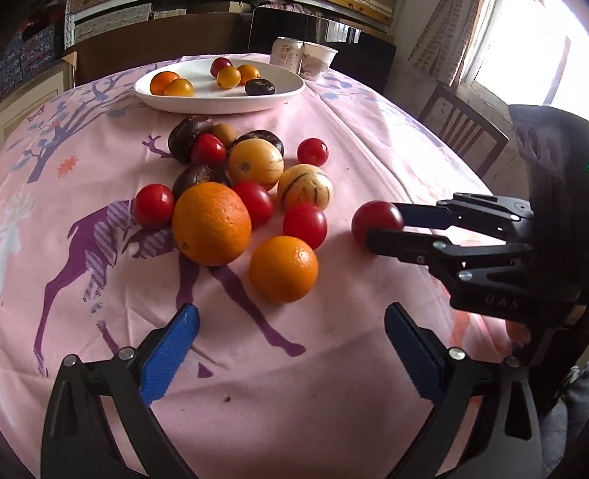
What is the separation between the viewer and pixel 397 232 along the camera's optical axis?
0.131m

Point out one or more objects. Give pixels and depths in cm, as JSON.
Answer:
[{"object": "small orange", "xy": [283, 269], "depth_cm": 10.9}]

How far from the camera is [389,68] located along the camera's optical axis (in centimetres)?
113.1

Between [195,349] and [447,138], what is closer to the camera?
[195,349]

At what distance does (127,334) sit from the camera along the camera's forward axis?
9.4cm

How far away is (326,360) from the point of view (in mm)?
111

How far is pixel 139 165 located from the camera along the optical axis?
16.6 cm

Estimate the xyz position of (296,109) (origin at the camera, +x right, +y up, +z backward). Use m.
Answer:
(0.004, 0.184, -0.291)

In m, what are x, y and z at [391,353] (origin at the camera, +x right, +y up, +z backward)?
(0.059, -0.068, -0.119)

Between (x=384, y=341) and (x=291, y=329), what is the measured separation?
0.057 metres

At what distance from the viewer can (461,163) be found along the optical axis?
1.046 feet

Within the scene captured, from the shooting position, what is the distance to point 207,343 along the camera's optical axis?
4.15 inches

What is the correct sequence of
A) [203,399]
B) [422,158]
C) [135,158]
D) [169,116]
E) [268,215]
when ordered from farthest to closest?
[422,158], [169,116], [135,158], [268,215], [203,399]

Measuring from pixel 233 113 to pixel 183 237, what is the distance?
0.683 feet

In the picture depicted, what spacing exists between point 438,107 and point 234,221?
953mm

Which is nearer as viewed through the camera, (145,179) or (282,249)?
(282,249)

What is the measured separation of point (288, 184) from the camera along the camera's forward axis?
0.513ft

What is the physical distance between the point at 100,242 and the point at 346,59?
144.5 centimetres
